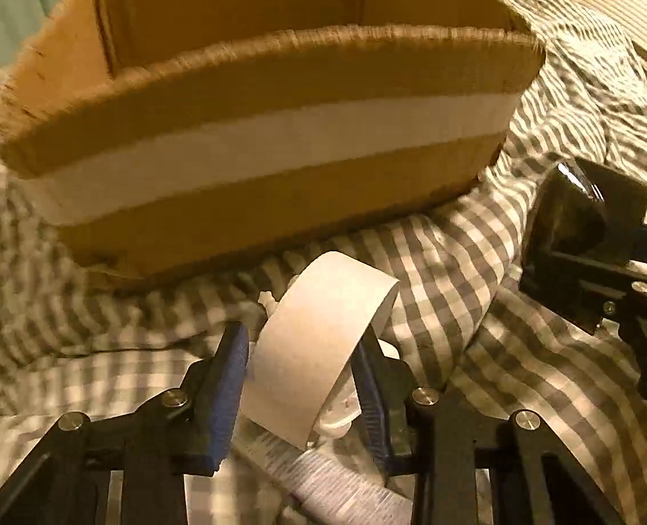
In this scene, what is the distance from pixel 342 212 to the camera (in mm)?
192

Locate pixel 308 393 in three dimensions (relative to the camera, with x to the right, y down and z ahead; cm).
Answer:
(-0.4, 4.2, 10.8)

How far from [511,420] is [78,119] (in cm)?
14.8

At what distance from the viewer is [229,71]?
0.318ft

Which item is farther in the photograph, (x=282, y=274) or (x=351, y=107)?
(x=282, y=274)

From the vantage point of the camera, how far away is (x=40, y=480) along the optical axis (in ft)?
0.14

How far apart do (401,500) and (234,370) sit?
0.300 feet

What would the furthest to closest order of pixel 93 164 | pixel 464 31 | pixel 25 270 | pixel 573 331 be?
pixel 25 270 → pixel 573 331 → pixel 464 31 → pixel 93 164

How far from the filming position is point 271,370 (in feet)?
0.37

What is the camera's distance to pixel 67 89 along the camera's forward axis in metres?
0.15

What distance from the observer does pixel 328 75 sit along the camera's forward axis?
11.3 centimetres

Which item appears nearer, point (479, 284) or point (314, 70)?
point (314, 70)

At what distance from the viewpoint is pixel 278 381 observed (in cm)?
11.1

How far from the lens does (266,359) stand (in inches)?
4.42

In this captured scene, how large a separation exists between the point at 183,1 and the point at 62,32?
0.14 m

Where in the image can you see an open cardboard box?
[253,119]

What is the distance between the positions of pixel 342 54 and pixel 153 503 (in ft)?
0.45

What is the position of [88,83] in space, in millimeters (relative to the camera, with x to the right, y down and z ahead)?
(-169, -129, 189)
